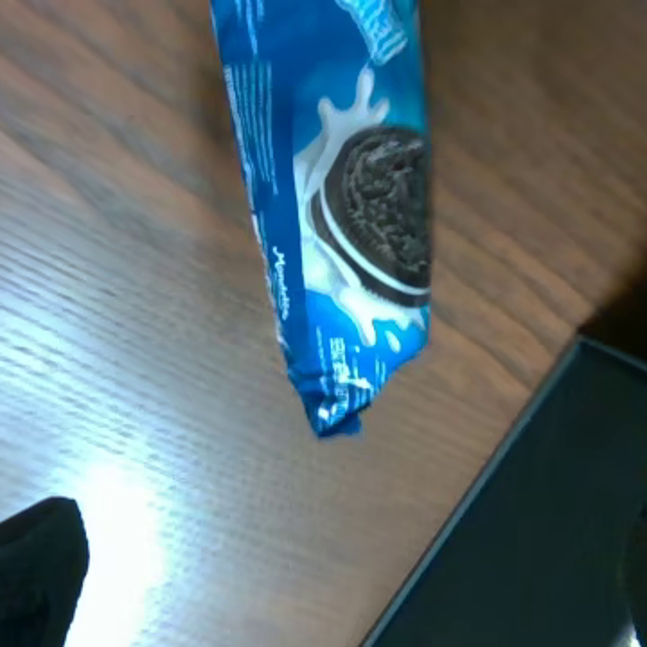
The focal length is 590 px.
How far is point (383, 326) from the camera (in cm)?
14.8
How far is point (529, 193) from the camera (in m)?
0.192
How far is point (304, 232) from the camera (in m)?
0.144
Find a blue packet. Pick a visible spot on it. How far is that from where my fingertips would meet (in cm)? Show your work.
Where the fingertips would meet: pixel (343, 531), depth: about 9.5 cm
Blue packet: pixel (322, 70), depth: about 13.5 cm
Ahead = object depth - fingertip depth = 13.5 - 9.5 = 4.0 cm
Right of the fingertips: about -0.5 cm
Down from the fingertips: about -9.3 cm
Straight-line distance = sqrt(ahead^2 + right^2 + down^2) = sqrt(4.0^2 + (-0.5)^2 + (-9.3)^2) = 10.1 cm
